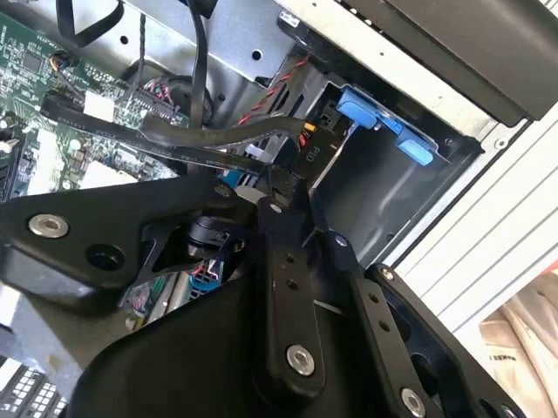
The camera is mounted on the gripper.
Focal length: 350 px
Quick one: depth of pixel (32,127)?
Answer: 0.272 metres
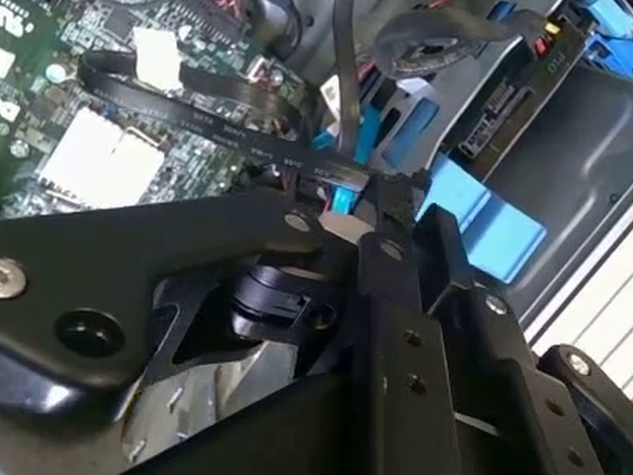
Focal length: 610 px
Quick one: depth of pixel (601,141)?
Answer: 0.245 metres
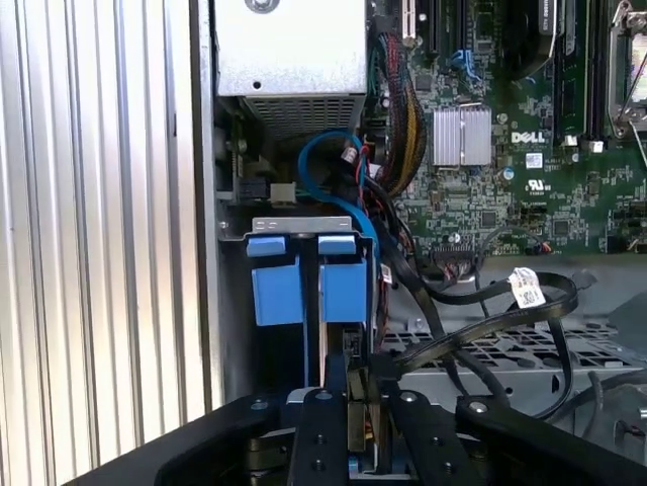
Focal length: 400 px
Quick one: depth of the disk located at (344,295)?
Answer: 0.180 metres
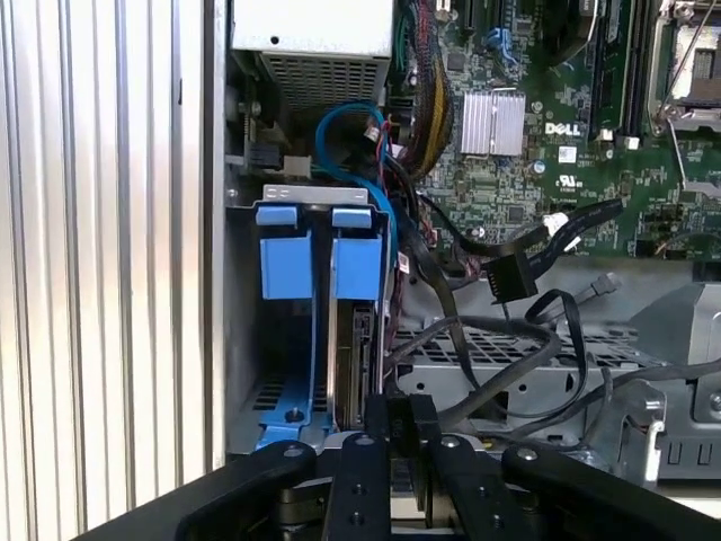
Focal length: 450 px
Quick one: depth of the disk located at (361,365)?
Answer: 0.202 metres
